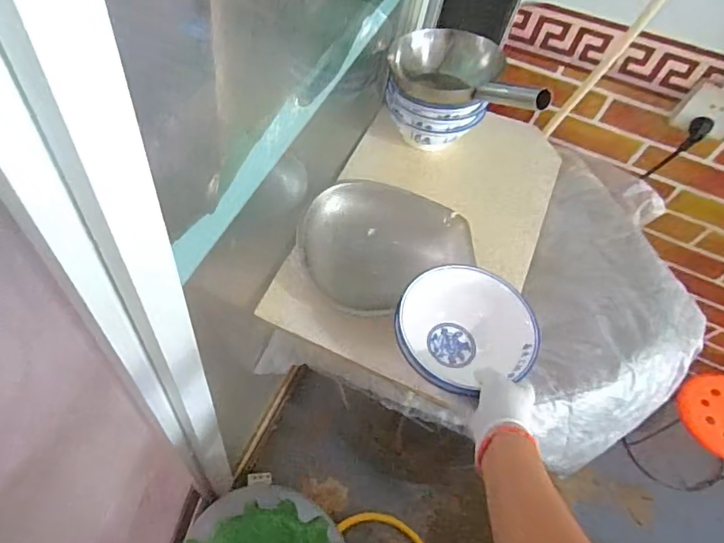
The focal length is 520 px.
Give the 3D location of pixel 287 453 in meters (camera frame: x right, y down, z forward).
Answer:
(-0.227, 0.530, 1.477)

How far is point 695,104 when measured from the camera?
1.05 metres

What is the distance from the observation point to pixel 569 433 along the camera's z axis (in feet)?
2.76

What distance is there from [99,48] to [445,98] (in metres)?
0.72

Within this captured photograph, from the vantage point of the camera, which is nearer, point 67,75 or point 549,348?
point 67,75

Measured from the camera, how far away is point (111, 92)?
293 mm

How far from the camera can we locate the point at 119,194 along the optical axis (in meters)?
0.34

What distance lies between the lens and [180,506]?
115.2cm

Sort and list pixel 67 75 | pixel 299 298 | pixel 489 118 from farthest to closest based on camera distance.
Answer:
1. pixel 489 118
2. pixel 299 298
3. pixel 67 75

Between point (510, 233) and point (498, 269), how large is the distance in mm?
82

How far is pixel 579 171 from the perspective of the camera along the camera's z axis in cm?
108.9

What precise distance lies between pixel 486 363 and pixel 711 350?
115.9cm

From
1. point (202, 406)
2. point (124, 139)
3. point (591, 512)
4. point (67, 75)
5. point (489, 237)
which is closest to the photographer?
point (67, 75)

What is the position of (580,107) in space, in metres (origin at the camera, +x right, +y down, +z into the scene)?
(0.429, -0.332, 1.155)

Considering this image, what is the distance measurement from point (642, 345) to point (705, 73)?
50.3 cm

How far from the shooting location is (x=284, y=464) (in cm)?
147.1

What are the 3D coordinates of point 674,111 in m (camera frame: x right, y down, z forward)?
(0.561, -0.294, 1.076)

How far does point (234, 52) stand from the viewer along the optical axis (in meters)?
1.33

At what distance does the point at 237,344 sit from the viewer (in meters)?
1.38

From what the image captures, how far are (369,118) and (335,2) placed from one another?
0.27 meters

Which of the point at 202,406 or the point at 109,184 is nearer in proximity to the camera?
the point at 109,184

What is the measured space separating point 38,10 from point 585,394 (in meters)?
0.82
